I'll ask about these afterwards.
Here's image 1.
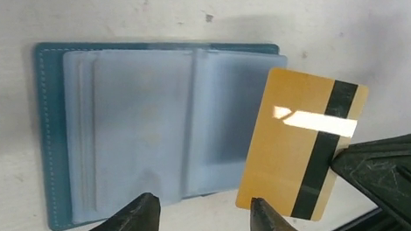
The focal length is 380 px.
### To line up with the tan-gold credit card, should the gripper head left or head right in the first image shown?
Right

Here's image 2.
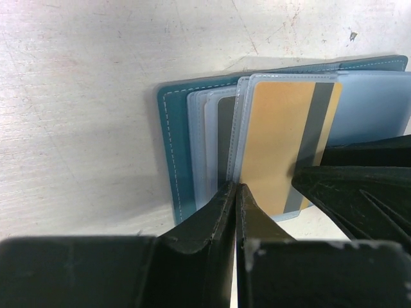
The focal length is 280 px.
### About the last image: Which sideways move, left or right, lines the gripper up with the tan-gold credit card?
Right

